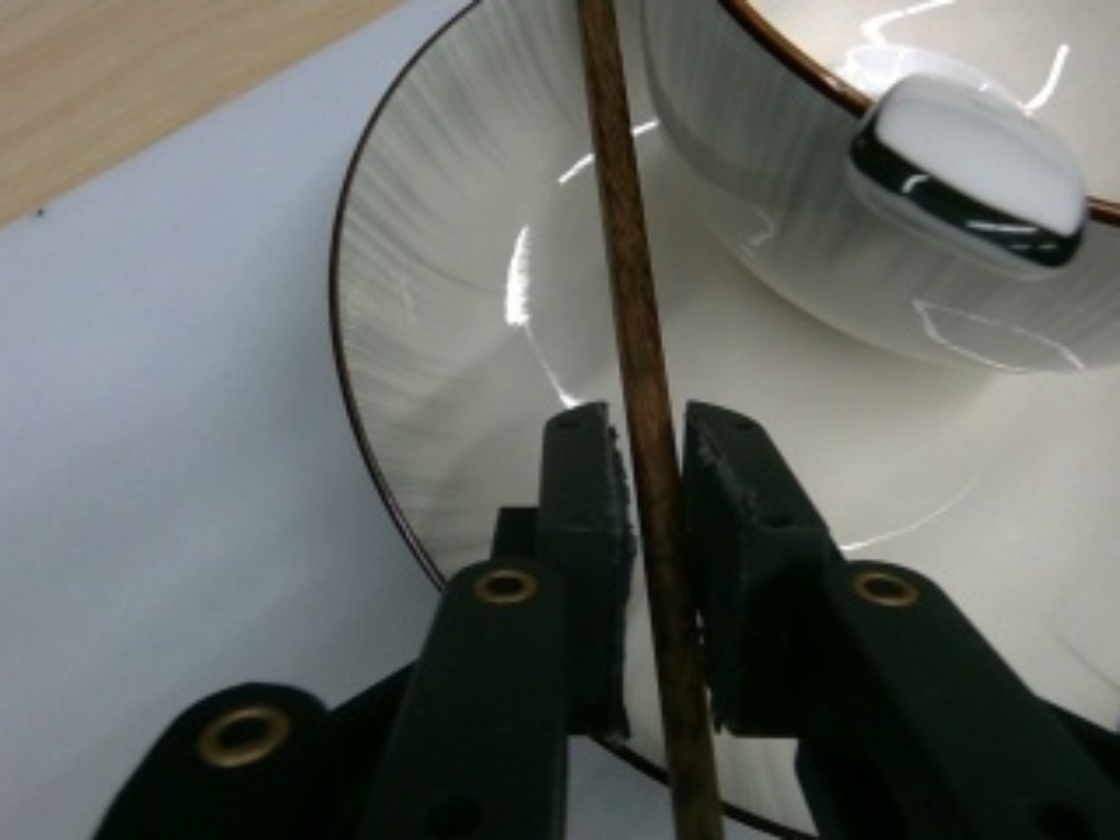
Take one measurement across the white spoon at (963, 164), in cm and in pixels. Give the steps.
Actual size ≈ 1.6 cm
Endpoints: (869, 118), (1082, 224)
Size in pixels = √((1082 − 869)² + (224 − 118)²) = 238 px
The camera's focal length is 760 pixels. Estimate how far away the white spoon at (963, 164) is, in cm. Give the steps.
Depth = focal length × actual size / size in pixels = 760 × 1.6 / 238 = 5.1 cm
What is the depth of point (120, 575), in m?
0.12
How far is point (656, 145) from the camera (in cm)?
16.6
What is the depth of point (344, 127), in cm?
17.0
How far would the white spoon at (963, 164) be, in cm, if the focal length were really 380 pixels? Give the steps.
Depth = focal length × actual size / size in pixels = 380 × 1.6 / 238 = 2.6 cm
